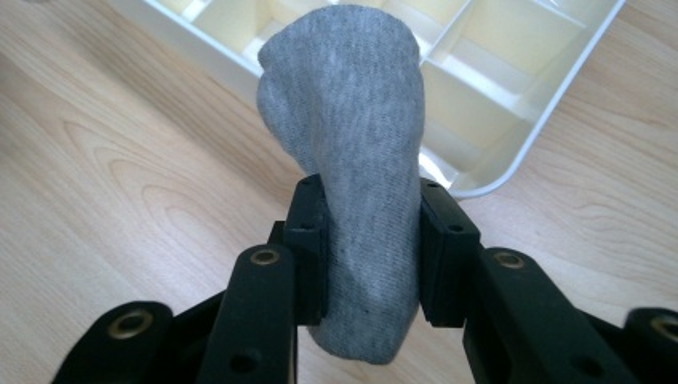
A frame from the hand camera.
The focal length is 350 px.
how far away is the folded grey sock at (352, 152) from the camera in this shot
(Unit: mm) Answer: 77 millimeters
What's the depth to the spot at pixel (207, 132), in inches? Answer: 8.8 inches
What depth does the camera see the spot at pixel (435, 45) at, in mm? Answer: 192 millimeters
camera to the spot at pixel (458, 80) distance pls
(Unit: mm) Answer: 173 millimeters
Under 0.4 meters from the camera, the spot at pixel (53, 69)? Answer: Yes
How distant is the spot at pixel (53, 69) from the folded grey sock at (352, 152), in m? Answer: 0.270 meters
